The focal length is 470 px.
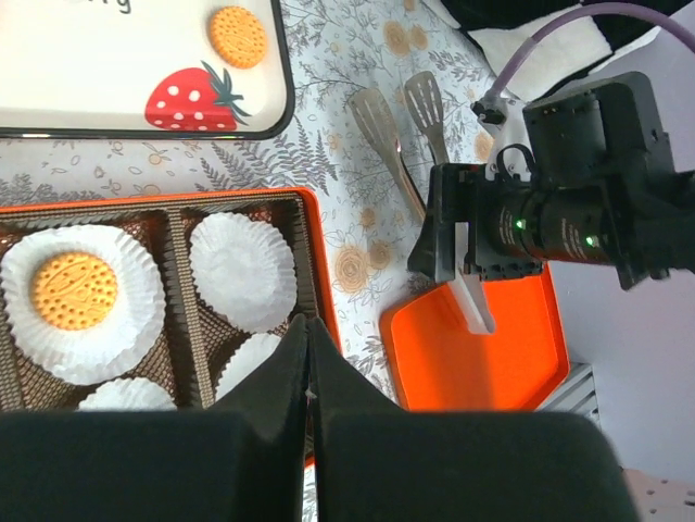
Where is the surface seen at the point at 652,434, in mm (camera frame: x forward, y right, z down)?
(711, 449, 256)

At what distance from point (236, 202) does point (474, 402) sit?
38.0cm

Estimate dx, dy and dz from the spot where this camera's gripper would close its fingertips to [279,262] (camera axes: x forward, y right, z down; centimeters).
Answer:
(22.3, -4.3, -1.9)

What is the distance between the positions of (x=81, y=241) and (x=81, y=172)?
0.051m

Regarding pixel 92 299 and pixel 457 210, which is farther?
pixel 457 210

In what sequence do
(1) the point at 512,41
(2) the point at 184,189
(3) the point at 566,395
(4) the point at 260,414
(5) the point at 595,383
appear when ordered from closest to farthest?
(4) the point at 260,414
(2) the point at 184,189
(1) the point at 512,41
(3) the point at 566,395
(5) the point at 595,383

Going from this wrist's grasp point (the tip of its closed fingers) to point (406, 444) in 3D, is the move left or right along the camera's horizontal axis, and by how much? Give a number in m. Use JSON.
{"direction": "right", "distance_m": 0.016}

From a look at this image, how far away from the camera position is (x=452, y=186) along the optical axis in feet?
1.299

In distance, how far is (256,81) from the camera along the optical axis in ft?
1.277

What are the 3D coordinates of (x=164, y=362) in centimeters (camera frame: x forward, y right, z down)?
(31.0, -12.5, 6.9)

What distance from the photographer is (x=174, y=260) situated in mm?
292

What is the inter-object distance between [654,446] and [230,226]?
0.718 meters

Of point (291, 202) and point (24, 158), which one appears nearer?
point (24, 158)

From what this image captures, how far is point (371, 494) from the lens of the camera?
0.101 feet

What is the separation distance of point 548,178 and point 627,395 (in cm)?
56.0

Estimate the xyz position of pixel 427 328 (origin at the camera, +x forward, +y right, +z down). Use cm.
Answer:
(50.5, 8.4, 7.3)

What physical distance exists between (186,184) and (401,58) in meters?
0.301

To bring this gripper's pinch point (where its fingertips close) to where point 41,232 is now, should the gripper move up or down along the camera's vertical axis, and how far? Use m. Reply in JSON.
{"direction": "up", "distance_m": 0.037}

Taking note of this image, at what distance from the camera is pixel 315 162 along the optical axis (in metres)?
0.428

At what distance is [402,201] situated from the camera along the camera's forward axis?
50.1cm

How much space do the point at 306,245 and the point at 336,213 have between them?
9.1 centimetres

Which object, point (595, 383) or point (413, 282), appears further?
point (595, 383)

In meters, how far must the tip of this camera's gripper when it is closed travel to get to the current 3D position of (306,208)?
0.218

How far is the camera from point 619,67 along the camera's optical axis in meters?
0.645

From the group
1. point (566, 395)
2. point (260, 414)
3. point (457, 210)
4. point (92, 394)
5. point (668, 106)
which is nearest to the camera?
point (260, 414)

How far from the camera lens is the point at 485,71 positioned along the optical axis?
630 millimetres

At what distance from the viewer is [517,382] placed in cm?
61.7
